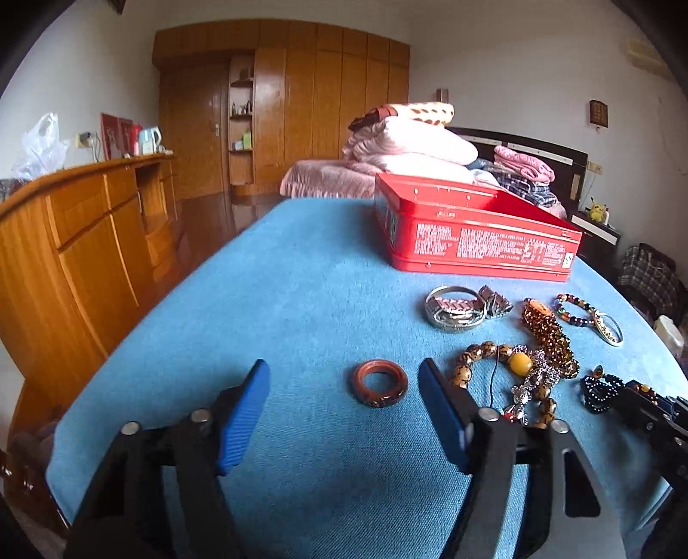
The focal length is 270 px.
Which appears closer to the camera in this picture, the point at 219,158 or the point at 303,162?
the point at 303,162

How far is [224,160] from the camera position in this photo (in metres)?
3.067

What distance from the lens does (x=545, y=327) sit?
15.5 cm

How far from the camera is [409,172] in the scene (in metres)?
1.125

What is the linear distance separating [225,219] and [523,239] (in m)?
2.491

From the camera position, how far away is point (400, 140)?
3.388 ft

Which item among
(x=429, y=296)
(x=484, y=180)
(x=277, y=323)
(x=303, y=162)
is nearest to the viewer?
(x=277, y=323)

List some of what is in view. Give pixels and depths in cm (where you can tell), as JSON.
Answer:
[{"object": "wooden sideboard", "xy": [86, 241]}, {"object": "brown wooden ring", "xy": [381, 384]}, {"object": "watch", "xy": [456, 309], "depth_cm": 17.6}, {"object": "black beads", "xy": [600, 389]}]

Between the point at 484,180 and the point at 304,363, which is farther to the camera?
the point at 484,180

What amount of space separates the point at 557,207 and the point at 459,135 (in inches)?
65.61

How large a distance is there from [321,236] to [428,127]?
3.803 ft

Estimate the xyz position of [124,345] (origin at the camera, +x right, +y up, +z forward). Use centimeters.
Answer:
(-15.1, -3.6, 13.2)

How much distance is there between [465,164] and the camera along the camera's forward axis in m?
1.282

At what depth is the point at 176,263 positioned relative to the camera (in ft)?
4.614

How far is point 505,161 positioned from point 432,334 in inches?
77.43

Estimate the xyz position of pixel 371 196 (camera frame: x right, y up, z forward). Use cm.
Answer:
(12.3, 43.3, 113.0)

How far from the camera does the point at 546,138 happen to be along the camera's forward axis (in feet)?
5.427

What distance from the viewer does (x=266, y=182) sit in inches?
120.52
